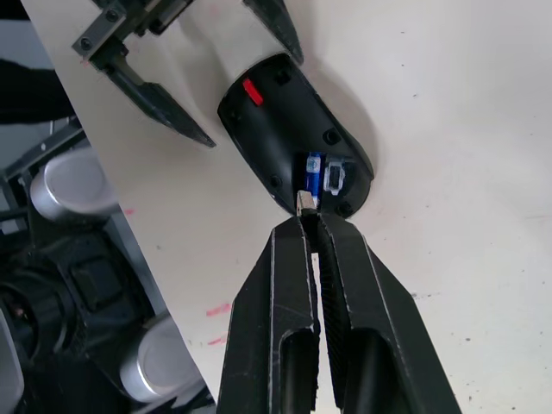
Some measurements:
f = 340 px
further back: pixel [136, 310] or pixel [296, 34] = pixel [136, 310]
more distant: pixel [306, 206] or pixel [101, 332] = pixel [101, 332]
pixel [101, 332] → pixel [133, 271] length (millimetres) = 78
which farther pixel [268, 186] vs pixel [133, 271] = pixel [133, 271]
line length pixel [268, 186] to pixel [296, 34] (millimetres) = 87
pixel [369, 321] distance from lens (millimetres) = 61
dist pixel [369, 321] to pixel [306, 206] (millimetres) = 50
